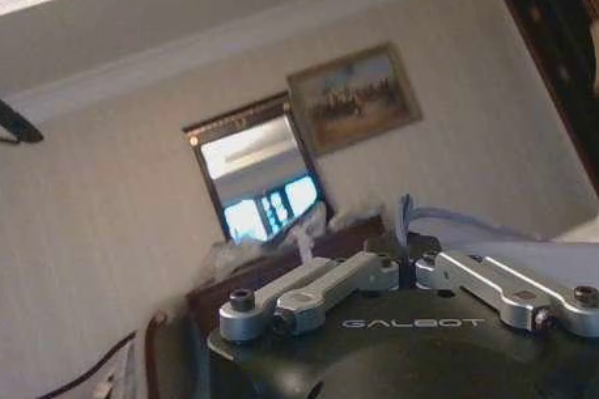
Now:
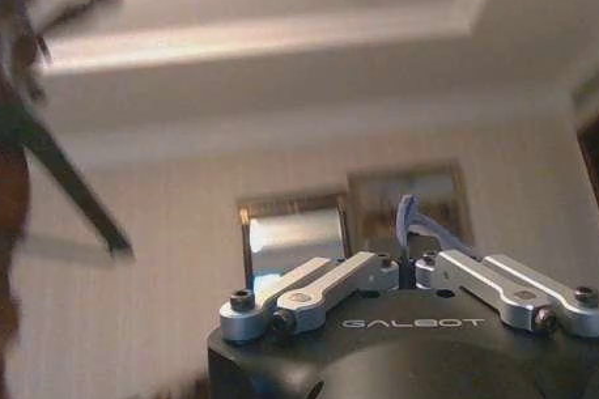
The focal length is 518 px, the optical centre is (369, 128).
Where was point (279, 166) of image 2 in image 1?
[216, 85]
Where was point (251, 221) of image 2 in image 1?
[203, 148]
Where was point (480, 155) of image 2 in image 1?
[412, 30]
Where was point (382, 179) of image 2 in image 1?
[322, 75]
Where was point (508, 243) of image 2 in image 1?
[453, 108]
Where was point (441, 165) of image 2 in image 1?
[376, 48]
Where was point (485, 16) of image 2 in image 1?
out of view
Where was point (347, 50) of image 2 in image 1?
out of view
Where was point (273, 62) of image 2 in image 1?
out of view
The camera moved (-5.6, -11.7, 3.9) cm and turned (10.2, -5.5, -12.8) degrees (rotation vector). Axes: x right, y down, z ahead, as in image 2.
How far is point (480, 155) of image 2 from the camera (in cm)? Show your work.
Match in image 1: (412, 30)
Lens distortion: small
Without the rotation = (412, 30) rotated by (-10.2, 5.5, 12.8) degrees = (472, 139)
Parallax in y = 139 - 155 = -16 px
Pixels from centre = 139 - 128 = 11 px
Depth = (focal length · move down - pixels from centre · move ahead) / parallax = (518 · (-11.7) - 11 · 3.9) / (-16) = (-6060.6 - 42.9) / (-16) = -6103.5 / (-16) = 381.5 cm
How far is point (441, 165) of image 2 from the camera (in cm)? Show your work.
Match in image 1: (376, 48)
Lens distortion: small
Without the rotation = (376, 48) rotated by (-10.2, 5.5, 12.8) degrees = (433, 149)
Parallax in y = 149 - 165 = -16 px
Pixels from centre = 149 - 128 = 21 px
Depth = (focal length · move down - pixels from centre · move ahead) / parallax = (518 · (-11.7) - 21 · 3.9) / (-16) = (-6060.6 - 81.9) / (-16) = -6142.5 / (-16) = 383.9 cm
